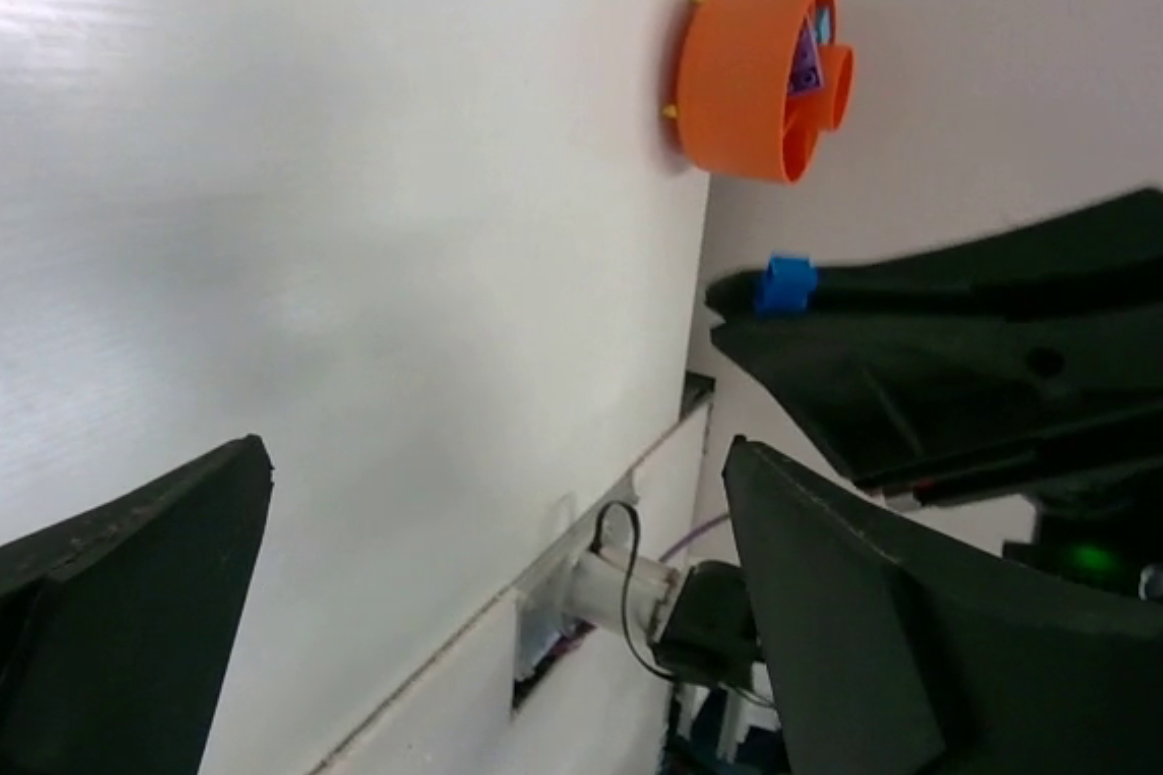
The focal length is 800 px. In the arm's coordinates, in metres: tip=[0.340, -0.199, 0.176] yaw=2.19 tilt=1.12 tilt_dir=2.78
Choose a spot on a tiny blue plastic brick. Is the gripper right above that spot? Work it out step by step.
Tiny blue plastic brick: at (791, 279)
Spot straight below the gripper: (6, 325)
Gap right in the image ~ 0.082 m
Gap up in the image ~ 0.019 m
Image right, in the arm's axes = (cos(yaw), sin(yaw)) = (cos(2.19), sin(2.19)) = (-0.580, 0.814)
Image up, in the arm's axes = (-sin(yaw), cos(yaw)) = (-0.814, -0.580)
Move = gap right * image right + gap up * image up = 0.082 * (-0.580, 0.814) + 0.019 * (-0.814, -0.580) = (-0.063, 0.056) m
Target = tip + move = (0.340, -0.199) + (-0.063, 0.056) = (0.277, -0.143) m
Length of the move = sqrt((-0.063)**2 + 0.056**2) = 0.084 m
Lined up (within 0.02 m)? 0.084 >= 0.02, so no
